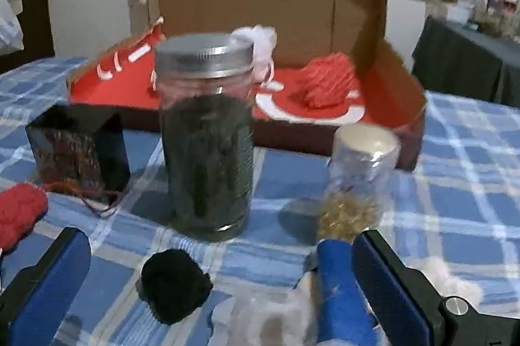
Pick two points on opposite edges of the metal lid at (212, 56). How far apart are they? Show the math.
Physical span ≈ 5.2 cm
Edge pixels: (155, 56), (252, 56)
Span in the image = 252 − 155 = 97 px
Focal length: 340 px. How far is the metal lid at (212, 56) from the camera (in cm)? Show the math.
Depth = focal length × physical span / span in the image = 340 × 5.2 / 97 = 18.2 cm
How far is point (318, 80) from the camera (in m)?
0.387
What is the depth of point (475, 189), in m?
0.251
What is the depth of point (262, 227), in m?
0.234
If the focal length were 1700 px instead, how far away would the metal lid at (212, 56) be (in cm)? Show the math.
Depth = focal length × physical span / span in the image = 1700 × 5.2 / 97 = 91.1 cm
